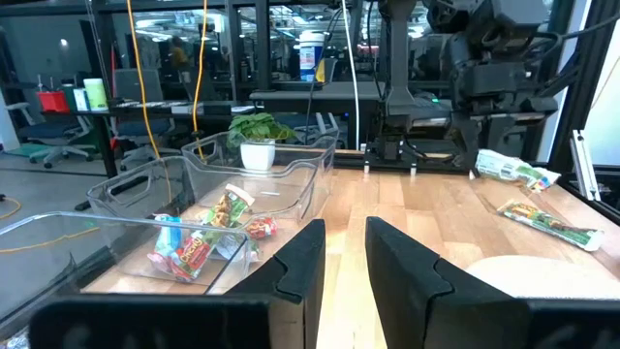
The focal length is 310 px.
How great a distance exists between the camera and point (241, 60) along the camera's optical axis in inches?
129.78

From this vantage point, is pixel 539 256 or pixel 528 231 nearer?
pixel 539 256

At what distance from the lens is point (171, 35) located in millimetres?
3696

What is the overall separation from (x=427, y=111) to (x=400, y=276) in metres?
0.41

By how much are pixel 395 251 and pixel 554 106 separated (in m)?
0.44

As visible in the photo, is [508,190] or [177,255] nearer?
[177,255]

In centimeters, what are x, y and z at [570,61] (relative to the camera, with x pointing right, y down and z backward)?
(51.3, -23.2, -61.7)

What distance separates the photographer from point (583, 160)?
61.5 cm

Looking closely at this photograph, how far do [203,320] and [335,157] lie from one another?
0.79 m

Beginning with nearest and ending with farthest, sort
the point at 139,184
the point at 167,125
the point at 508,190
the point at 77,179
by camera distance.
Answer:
1. the point at 139,184
2. the point at 508,190
3. the point at 167,125
4. the point at 77,179

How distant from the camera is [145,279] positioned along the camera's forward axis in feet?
1.24

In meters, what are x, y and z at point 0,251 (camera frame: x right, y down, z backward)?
(-0.289, 0.068, -0.288)

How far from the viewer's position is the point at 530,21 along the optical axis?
14.46 inches

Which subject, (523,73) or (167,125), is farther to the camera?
(167,125)

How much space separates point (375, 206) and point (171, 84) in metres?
3.70

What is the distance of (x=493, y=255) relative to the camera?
418 mm

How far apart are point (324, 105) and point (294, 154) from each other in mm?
378

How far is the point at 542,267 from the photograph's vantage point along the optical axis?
38.2 cm

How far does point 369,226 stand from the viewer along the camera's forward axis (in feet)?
0.33

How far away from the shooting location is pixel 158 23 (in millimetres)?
3683

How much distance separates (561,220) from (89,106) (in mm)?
2815

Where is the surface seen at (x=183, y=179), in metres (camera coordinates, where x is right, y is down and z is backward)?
(-0.230, 0.003, -0.556)

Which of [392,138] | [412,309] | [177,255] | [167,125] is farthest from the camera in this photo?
[167,125]
